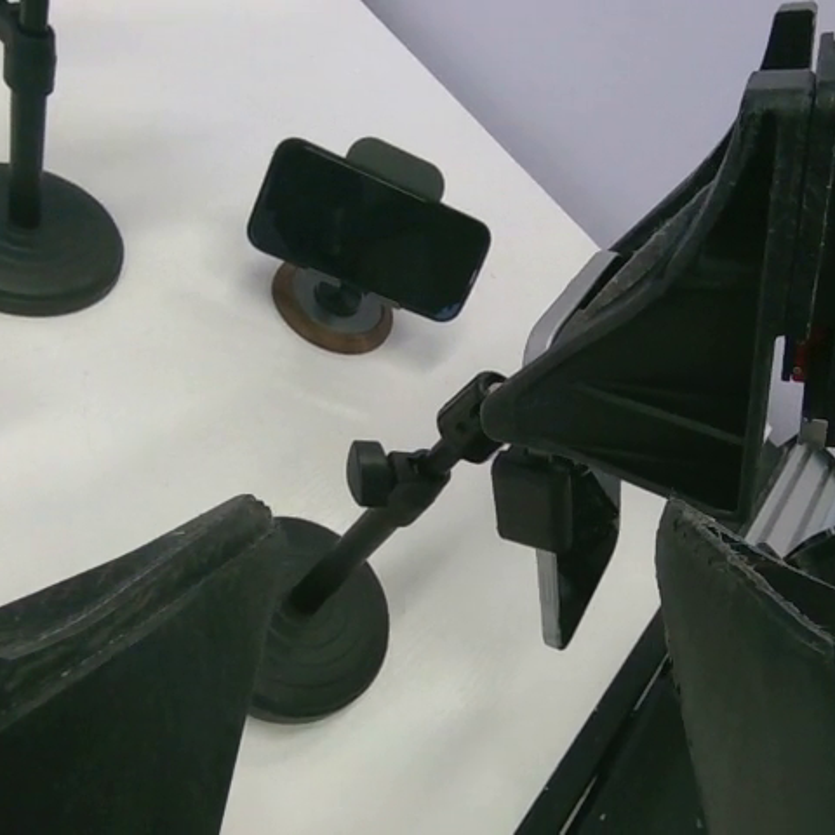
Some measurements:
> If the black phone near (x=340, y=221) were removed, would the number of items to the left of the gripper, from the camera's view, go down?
yes
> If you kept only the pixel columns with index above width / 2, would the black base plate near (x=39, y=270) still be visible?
no
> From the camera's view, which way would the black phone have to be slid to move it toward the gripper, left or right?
right
